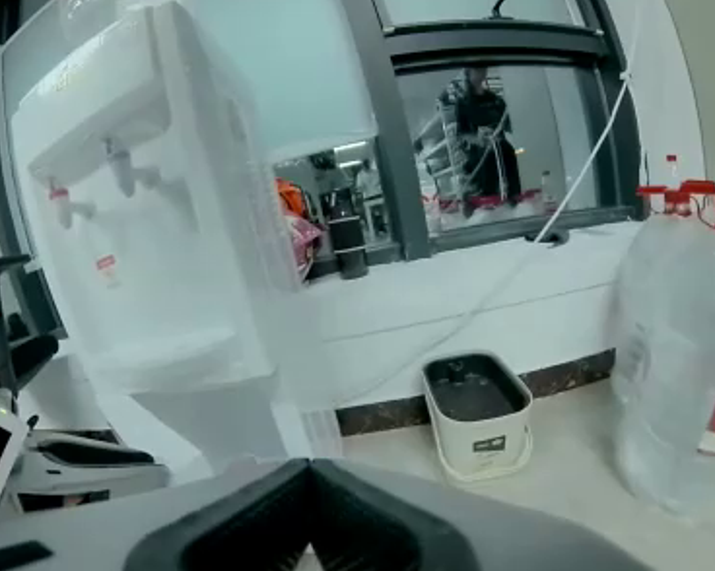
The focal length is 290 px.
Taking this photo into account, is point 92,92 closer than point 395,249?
Yes

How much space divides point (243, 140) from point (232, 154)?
7.2 centimetres

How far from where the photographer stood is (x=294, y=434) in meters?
0.368

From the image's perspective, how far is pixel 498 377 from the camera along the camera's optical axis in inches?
23.39

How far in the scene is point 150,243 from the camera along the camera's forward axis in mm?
293

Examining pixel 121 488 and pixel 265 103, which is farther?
pixel 265 103

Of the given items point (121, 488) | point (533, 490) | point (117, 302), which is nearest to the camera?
point (121, 488)

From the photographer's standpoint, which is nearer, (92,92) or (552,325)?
(92,92)

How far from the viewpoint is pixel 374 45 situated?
0.725 meters

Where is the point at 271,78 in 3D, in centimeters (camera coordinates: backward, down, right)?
(-80.0, -65.8, -25.1)

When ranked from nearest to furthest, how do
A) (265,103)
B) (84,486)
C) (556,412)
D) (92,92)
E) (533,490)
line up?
(84,486) → (92,92) → (533,490) → (556,412) → (265,103)

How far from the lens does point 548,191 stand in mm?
1145

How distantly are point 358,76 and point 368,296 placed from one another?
68.2 cm

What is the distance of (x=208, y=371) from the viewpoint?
29.5cm

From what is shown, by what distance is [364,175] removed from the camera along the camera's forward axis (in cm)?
95.0

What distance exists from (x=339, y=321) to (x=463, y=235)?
50.4 centimetres

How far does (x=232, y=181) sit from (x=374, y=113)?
24.64 inches

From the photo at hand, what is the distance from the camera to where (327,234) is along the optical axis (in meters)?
0.892

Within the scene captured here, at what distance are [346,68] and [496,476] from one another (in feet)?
3.673

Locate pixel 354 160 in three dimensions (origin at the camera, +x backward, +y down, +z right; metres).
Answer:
(-0.933, -0.412, -0.003)

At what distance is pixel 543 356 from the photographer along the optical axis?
67.3 centimetres

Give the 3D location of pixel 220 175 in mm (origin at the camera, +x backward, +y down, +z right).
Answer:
(-272, -115, -137)

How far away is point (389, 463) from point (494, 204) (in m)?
1.024
